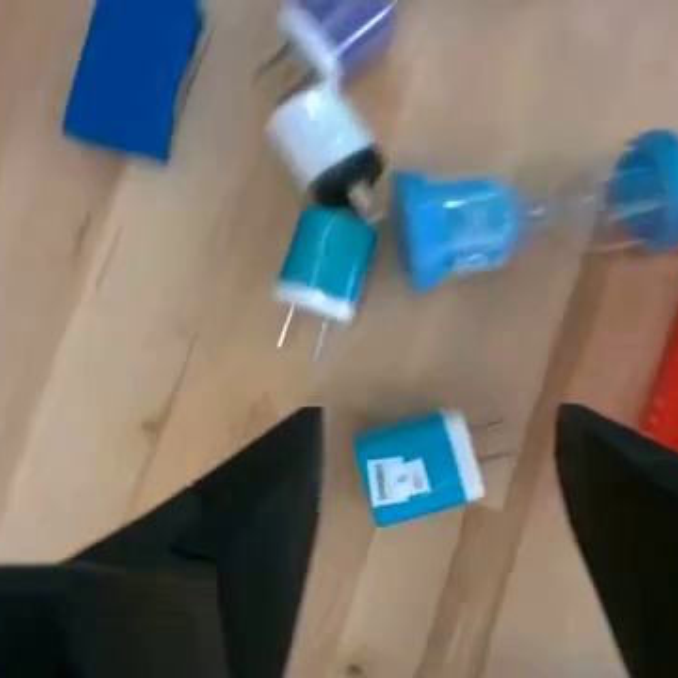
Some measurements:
Take the teal square charger as the reference point: in the frame, is the blue sand timer up or down from it? Return JSON.
Answer: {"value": "up"}
To put the teal round plug where the blue block at 134,76 is, should it go right or left in the photo? Return JSON.
Answer: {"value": "left"}
Is the teal square charger narrow enough for fingers limited to a 2 cm opening? Return JSON.
Answer: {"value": false}
